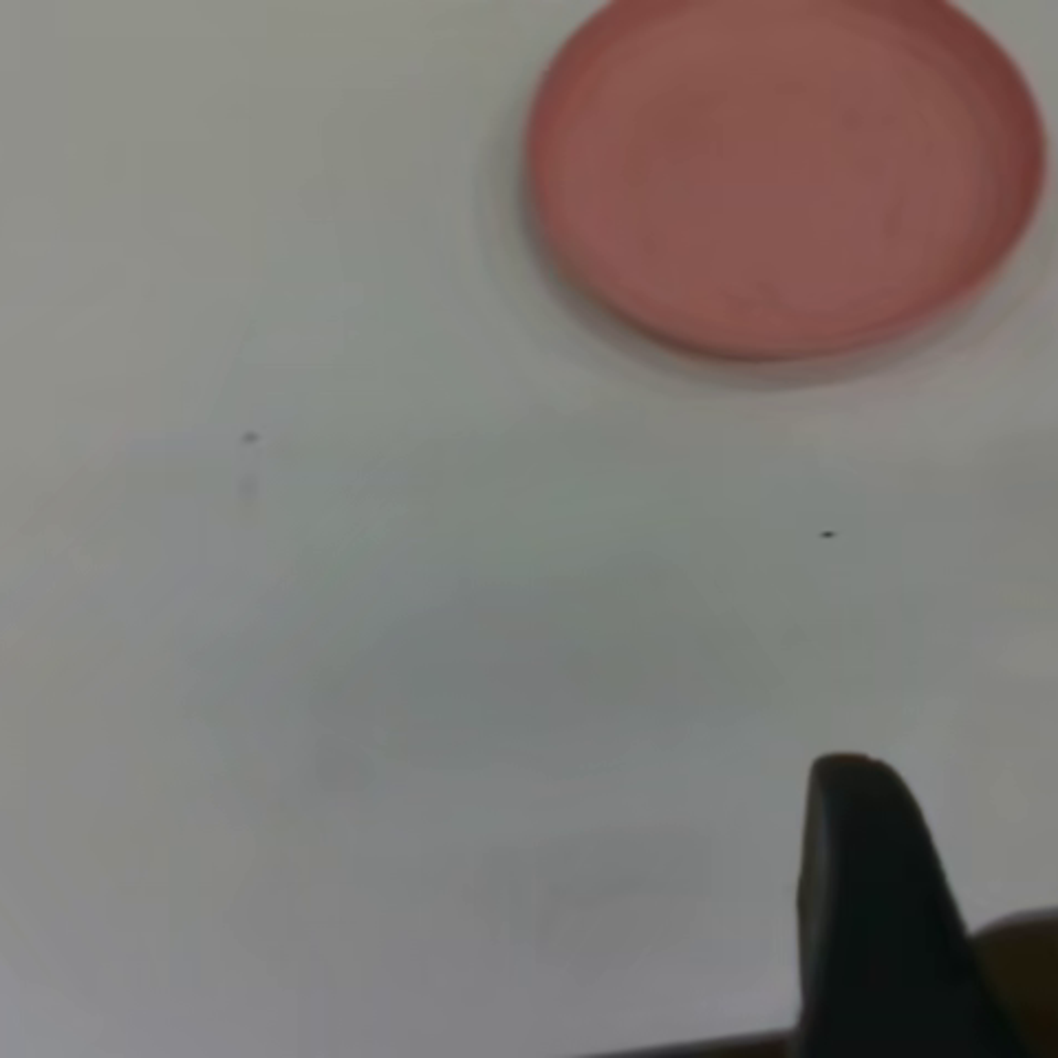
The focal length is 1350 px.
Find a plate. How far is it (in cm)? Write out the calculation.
Location: (790, 170)
Opposite edges: (527, 180), (1043, 180)
Apparent size = 1043 − 527 = 516 px
Physical size ≈ 19.8 cm
Distance = focal length × physical size / apparent size = 1350 × 19.8 / 516 = 51.8 cm
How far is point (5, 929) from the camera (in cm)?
41.8
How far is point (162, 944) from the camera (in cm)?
41.5
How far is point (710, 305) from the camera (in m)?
0.51
